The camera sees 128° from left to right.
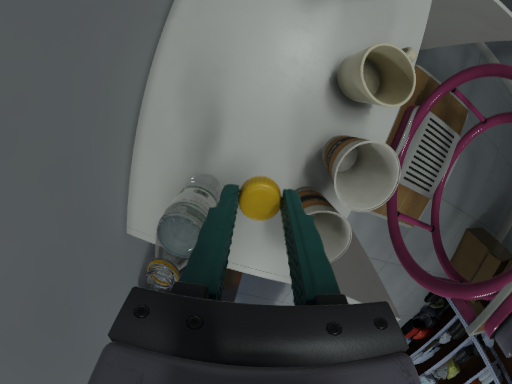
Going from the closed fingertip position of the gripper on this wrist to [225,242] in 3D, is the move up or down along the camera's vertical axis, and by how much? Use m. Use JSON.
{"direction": "down", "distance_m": 0.019}

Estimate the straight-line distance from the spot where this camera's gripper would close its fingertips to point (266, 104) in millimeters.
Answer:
203

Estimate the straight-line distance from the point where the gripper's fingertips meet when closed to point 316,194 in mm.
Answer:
184

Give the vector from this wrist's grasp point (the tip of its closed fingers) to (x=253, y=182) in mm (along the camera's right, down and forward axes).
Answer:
(-5, -10, -11)

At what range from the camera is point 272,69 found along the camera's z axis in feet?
0.981

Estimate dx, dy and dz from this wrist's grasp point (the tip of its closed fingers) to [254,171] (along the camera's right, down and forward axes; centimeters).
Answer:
(-0.5, -3.6, 19.6)

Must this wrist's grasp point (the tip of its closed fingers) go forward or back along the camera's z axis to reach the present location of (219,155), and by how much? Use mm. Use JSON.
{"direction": "forward", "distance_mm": 186}

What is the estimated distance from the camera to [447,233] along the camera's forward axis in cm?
136.9

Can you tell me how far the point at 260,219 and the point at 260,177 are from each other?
30 millimetres

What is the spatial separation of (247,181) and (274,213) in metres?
0.030

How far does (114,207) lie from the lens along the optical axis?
0.341 meters

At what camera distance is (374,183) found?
28.8cm

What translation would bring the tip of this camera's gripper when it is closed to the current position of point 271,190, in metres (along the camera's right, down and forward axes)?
(0.007, -0.005, -0.012)

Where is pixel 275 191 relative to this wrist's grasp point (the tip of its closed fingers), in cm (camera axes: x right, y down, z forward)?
(1.0, -0.4, -1.1)

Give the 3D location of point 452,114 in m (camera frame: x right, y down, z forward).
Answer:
(1.031, -0.407, 0.842)

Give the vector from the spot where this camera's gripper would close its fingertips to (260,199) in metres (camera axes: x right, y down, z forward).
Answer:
(0.000, 0.002, -0.009)

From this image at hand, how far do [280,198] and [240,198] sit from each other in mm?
28

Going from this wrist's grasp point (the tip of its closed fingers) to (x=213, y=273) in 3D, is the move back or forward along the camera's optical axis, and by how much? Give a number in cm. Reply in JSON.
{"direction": "back", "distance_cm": 8.6}

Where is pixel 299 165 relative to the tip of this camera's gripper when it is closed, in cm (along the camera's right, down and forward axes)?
(6.6, -4.6, 19.0)

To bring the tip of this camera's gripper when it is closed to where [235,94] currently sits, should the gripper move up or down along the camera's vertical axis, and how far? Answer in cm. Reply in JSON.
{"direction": "up", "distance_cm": 14.7}
